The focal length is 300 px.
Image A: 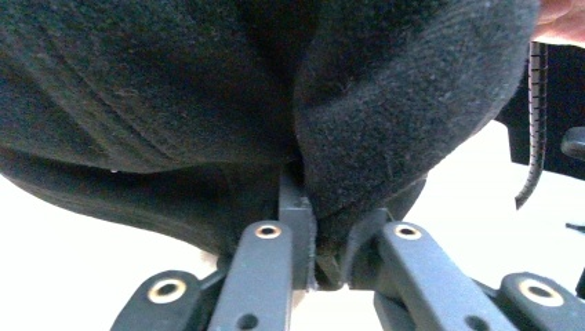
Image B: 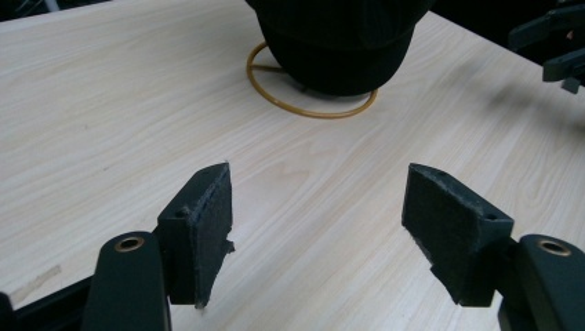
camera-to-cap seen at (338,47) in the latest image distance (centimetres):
25.2
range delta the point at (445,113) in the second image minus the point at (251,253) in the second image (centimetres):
14.3
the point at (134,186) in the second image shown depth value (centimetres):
23.4
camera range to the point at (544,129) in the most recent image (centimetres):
37.2
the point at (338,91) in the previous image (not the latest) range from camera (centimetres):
6.8
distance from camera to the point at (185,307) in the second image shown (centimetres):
18.7
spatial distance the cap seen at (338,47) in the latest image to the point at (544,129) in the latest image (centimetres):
30.6
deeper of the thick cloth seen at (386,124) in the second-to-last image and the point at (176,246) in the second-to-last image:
point at (176,246) in the second-to-last image
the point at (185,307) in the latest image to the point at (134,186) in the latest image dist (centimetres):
10.3
